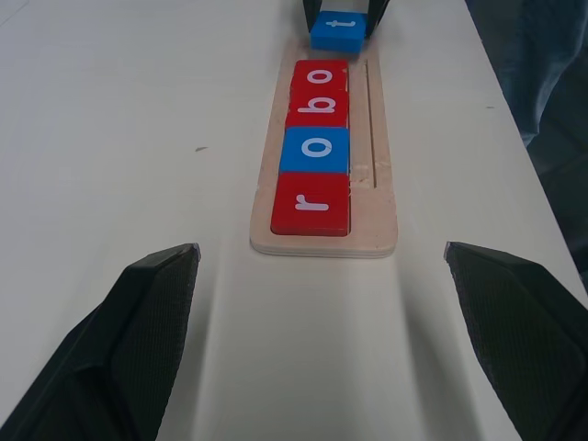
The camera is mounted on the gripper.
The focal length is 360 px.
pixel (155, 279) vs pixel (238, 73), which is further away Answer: pixel (238, 73)
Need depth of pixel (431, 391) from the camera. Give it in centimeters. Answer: 12.1
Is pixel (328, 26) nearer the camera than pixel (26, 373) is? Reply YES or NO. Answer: NO
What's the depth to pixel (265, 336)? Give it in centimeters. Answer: 13.7
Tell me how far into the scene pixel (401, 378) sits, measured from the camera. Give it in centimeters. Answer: 12.4
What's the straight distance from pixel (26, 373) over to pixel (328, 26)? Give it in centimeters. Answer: 23.6
